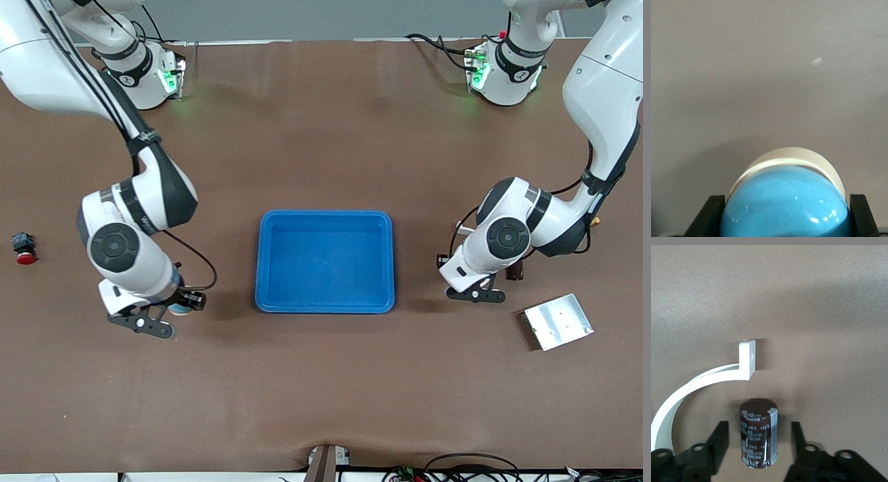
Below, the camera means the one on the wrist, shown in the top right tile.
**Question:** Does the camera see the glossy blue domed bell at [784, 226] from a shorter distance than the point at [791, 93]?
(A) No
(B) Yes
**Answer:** B

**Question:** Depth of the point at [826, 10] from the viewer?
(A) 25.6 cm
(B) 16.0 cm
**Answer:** A

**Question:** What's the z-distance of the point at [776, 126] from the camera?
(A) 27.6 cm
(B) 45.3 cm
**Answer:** A

